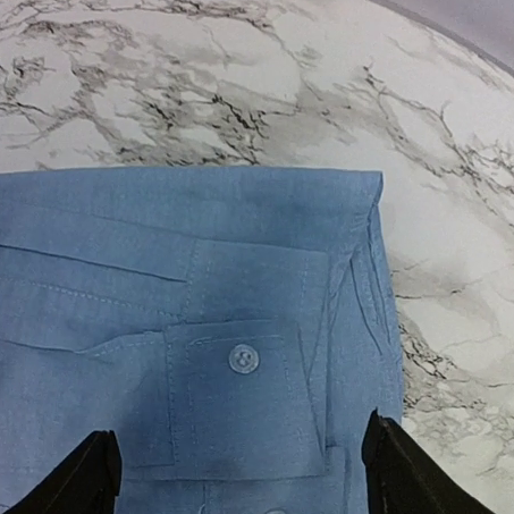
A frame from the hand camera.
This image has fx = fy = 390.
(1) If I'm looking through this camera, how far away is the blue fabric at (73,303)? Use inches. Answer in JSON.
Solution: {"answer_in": 6.4}
